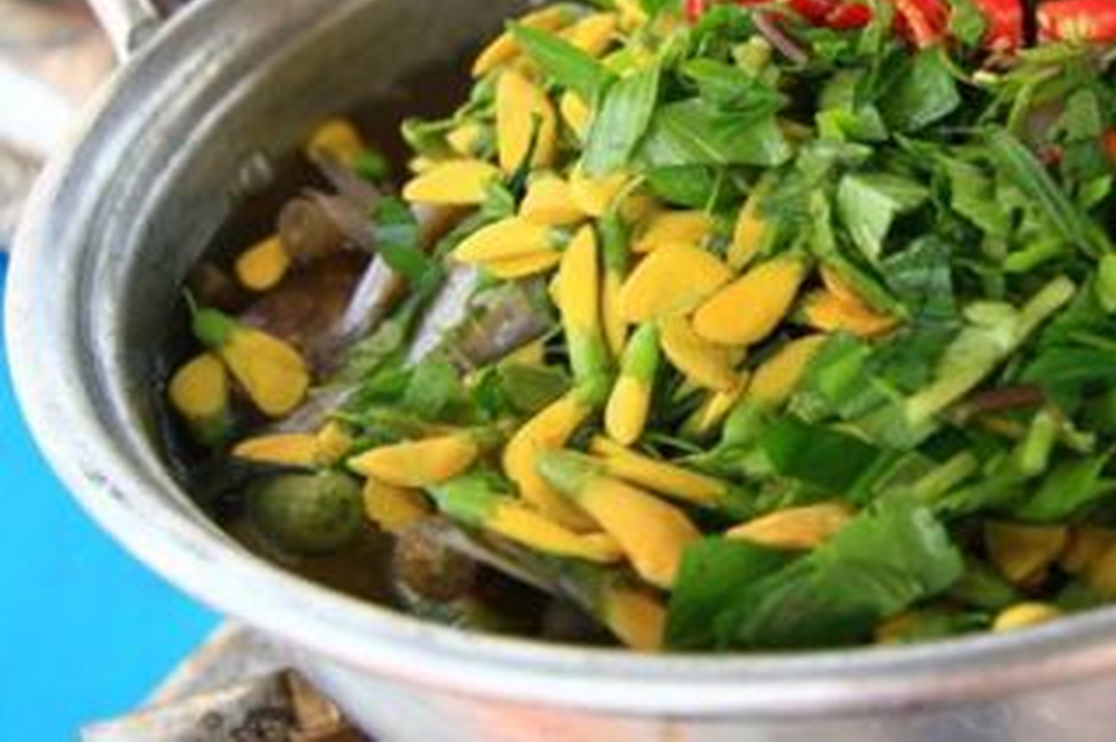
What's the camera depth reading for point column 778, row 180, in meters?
about 0.486 meters
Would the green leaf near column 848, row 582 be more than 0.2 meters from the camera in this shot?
yes
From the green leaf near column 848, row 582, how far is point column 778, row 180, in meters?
about 0.085 meters
